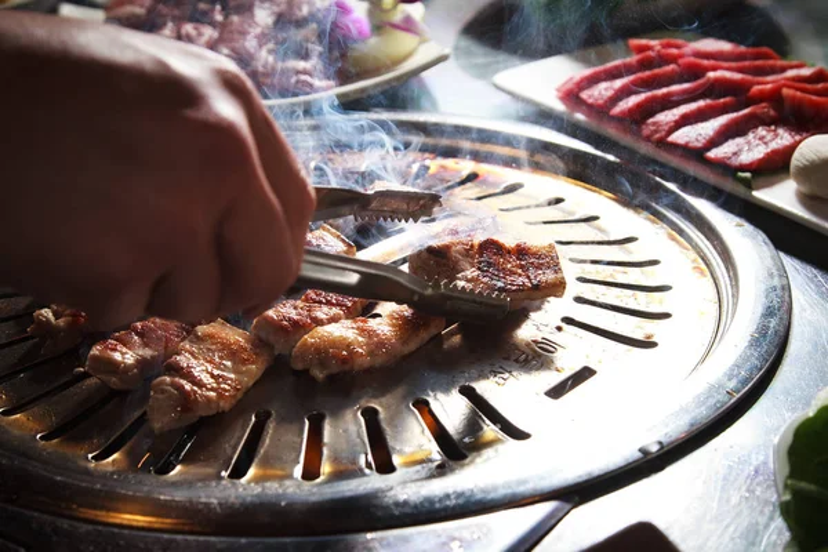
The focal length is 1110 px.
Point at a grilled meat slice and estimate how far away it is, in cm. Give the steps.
Location: (493, 268)
Opposite edges: (409, 257), (563, 278)
Apparent size = √((563 − 409)² + (278 − 257)²) = 155 px
Physical size ≈ 6.8 cm
Distance from the camera = focal length × physical size ÷ apparent size = 1110 × 6.8 ÷ 155 = 48.7 cm
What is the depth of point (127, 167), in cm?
31.4
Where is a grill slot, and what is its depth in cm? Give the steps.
Location: (610, 334)
Opposite edges: (560, 319), (656, 347)
Apparent size = √((656 − 560)² + (347 − 319)²) = 100 px
Physical size ≈ 4.2 cm
Distance from the camera = focal length × physical size ÷ apparent size = 1110 × 4.2 ÷ 100 = 46.6 cm
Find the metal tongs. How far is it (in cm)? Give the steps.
Location: (398, 287)
Opposite edges: (304, 265), (505, 312)
Apparent size = √((505 − 304)² + (312 − 265)²) = 206 px
Physical size ≈ 7.8 cm
Distance from the camera = focal length × physical size ÷ apparent size = 1110 × 7.8 ÷ 206 = 42.0 cm
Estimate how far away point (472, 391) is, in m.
0.438
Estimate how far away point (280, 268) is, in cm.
34.6
